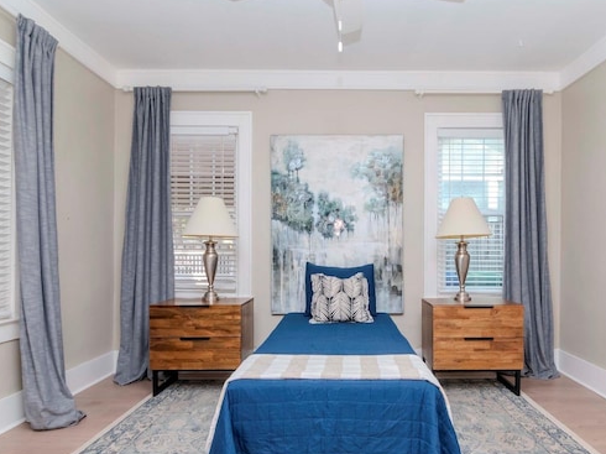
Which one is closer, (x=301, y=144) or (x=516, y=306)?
(x=516, y=306)

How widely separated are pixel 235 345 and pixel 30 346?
129 centimetres

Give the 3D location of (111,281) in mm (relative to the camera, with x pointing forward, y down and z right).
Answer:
(3826, 503, -1733)

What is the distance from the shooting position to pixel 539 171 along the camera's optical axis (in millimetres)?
3540

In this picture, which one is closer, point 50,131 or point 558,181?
point 50,131

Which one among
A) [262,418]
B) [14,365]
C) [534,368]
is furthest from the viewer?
[534,368]

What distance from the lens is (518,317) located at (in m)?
3.00

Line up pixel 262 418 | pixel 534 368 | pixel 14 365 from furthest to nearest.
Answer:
1. pixel 534 368
2. pixel 14 365
3. pixel 262 418

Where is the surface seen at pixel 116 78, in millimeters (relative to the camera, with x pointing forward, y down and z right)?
(3923, -1339, -1680)

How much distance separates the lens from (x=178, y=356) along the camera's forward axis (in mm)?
3108

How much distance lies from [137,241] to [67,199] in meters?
0.63

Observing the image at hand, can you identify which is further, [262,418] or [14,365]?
[14,365]

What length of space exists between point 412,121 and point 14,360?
3.54 metres

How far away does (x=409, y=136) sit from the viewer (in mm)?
3774

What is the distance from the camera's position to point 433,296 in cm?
367

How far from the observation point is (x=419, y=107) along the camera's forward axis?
378cm

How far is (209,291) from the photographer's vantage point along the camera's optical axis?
3.36 m

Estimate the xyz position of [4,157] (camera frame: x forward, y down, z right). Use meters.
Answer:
(2.71, -0.43, -1.86)

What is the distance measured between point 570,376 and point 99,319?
411 centimetres

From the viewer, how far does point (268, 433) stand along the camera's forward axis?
5.69 feet

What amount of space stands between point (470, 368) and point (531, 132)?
2.13 metres

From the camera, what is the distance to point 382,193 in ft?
12.2

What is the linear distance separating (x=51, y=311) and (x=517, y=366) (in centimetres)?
328
